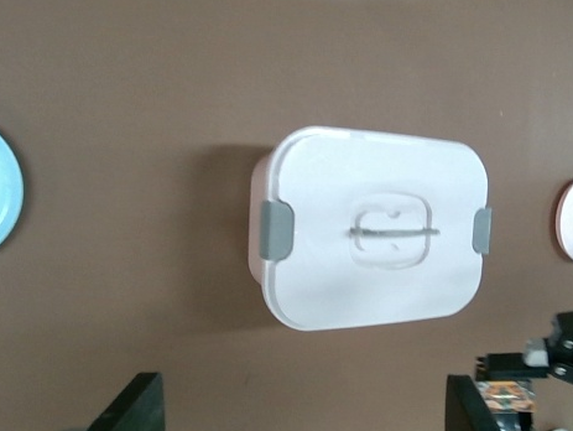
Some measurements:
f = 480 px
From the look of it, the switch @ (x=508, y=395) is 29cm from the camera.
The estimated depth of point (x=120, y=162) from the camera is 62cm.
The scene depth at point (x=126, y=263) is 63cm.
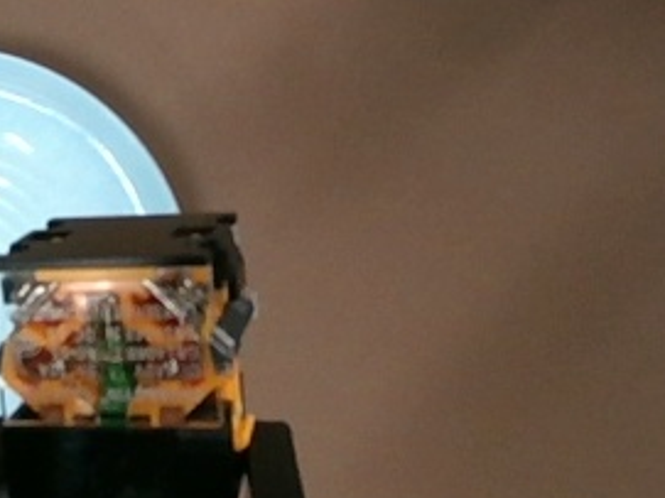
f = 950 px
From the look of it, point (x=631, y=18) is 39cm from the camera.
The estimated depth of the switch @ (x=116, y=352) from the camera is 13cm.
The scene depth at point (x=40, y=344) is 13cm.
